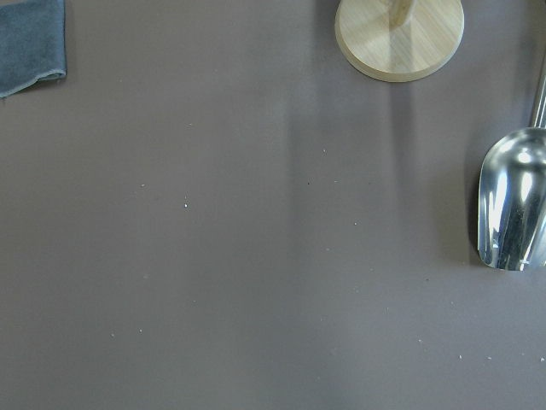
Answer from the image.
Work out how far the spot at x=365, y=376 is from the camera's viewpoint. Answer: Around 42 centimeters.
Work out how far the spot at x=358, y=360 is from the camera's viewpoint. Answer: Around 42 centimeters.
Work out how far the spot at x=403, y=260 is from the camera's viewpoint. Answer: Around 43 centimeters.
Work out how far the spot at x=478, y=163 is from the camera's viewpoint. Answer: Around 44 centimeters.
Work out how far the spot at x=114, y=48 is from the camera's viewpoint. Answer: Around 52 centimeters.
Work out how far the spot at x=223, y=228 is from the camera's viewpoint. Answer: Around 47 centimeters.
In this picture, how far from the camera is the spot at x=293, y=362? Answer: Approximately 43 centimeters.
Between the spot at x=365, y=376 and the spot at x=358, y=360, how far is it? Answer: Roughly 2 centimeters.
